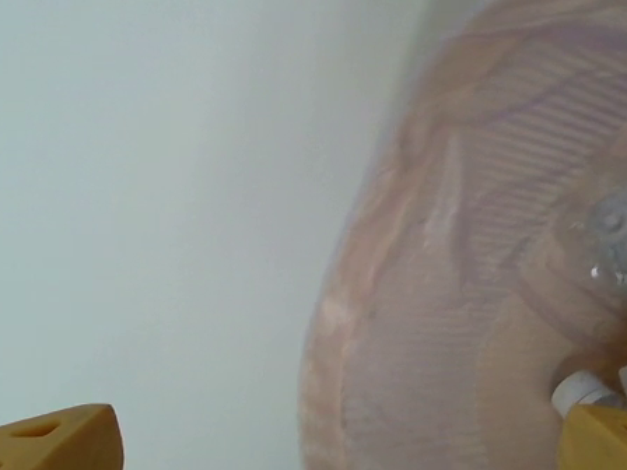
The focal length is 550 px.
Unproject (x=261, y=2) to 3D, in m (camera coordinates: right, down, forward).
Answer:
(-0.037, -0.164, 0.388)

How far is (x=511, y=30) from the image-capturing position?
0.181 metres

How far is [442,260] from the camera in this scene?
25.7 centimetres

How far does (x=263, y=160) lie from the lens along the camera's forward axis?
0.458 meters

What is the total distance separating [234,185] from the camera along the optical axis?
0.461m

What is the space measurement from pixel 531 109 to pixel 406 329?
117 millimetres

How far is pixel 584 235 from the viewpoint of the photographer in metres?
0.239

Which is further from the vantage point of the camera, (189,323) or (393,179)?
(189,323)

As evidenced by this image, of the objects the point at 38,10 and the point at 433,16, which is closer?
the point at 38,10

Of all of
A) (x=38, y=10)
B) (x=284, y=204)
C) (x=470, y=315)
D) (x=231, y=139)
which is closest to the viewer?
(x=470, y=315)

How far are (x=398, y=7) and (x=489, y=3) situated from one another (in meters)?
0.276

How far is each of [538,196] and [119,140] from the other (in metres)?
0.293

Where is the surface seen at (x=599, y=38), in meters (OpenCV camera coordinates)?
(0.096, -0.066, 0.179)

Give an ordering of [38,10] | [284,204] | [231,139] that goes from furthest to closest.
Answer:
[284,204] > [231,139] > [38,10]

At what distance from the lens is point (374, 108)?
471 mm

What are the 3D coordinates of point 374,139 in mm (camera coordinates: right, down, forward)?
(54, -85, 489)

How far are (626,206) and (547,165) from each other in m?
0.037

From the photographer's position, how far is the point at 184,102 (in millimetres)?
407

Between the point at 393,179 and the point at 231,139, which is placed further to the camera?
the point at 231,139

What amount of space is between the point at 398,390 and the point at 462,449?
48mm

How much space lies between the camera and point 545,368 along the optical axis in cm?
31.2

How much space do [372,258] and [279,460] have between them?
541mm

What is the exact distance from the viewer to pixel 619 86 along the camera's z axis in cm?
20.9
